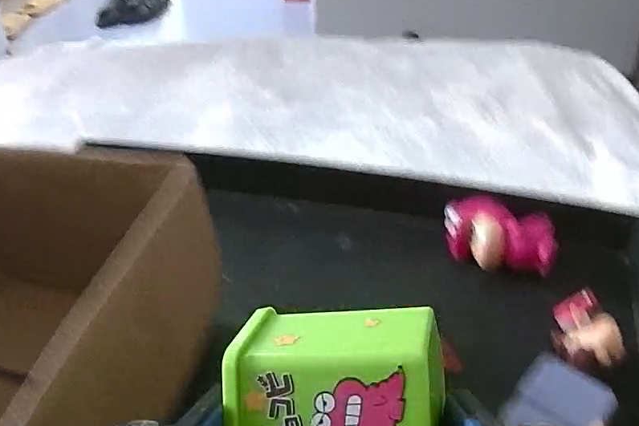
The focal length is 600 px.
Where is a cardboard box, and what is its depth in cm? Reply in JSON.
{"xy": [50, 289], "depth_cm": 30.5}
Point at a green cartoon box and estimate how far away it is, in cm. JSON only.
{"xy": [331, 401], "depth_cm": 11.3}
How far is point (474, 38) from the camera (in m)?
1.475
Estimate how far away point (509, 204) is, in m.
0.350
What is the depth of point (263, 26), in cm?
184.6
